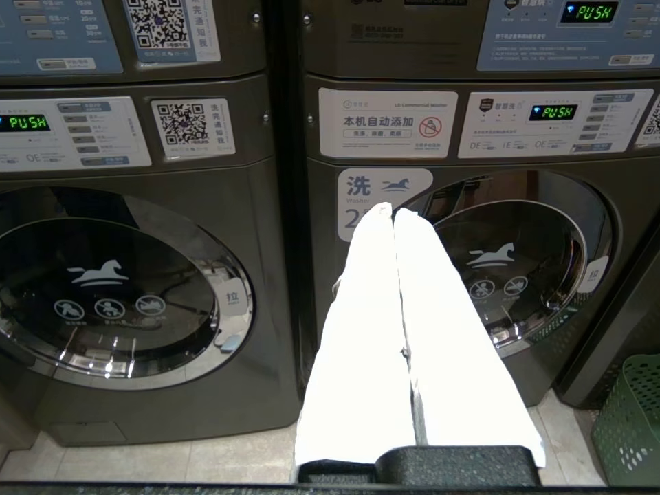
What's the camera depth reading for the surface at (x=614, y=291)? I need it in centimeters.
Roughly 102.4 cm.
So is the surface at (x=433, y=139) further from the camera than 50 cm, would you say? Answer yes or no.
Yes.
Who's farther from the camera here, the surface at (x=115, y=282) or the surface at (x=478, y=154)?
The surface at (x=115, y=282).
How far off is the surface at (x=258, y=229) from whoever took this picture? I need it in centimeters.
Roughly 80.2 cm.
